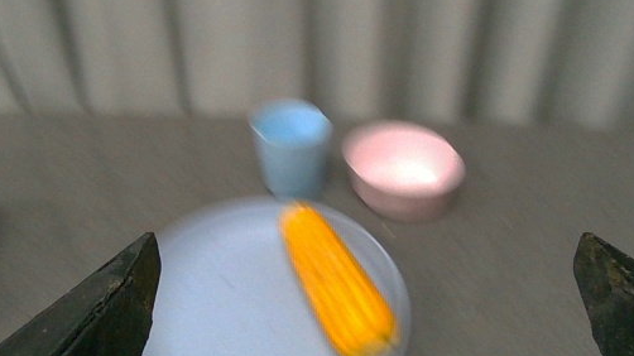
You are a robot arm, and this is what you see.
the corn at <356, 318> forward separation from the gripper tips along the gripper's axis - 168 mm.
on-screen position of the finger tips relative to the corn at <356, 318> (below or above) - Above.
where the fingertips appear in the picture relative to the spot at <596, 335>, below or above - Above.
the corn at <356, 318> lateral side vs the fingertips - Right.
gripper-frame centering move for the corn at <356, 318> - Right: 20 mm / down: 225 mm.
